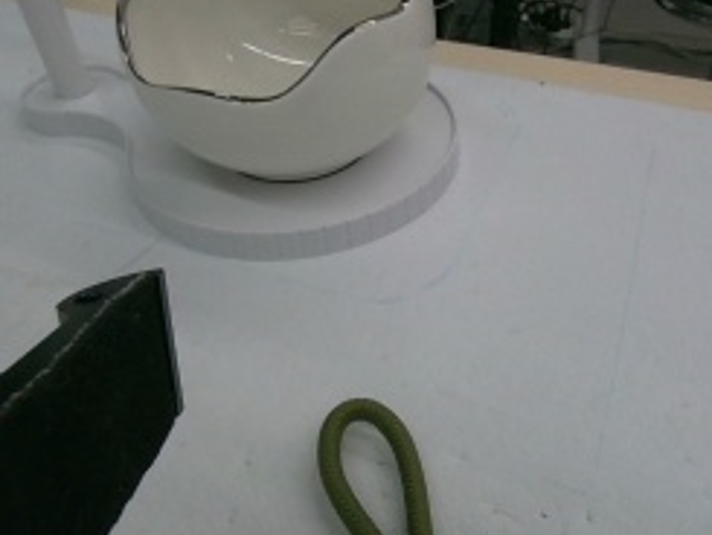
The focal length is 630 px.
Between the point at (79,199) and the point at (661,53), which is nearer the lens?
point at (79,199)
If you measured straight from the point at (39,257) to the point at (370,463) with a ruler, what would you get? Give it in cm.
18.3
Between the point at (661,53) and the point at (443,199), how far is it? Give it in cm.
172.9
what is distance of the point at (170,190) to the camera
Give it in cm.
29.8
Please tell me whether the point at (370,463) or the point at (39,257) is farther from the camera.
point at (39,257)
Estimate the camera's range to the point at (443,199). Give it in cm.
30.3
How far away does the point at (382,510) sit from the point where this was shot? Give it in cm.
19.3
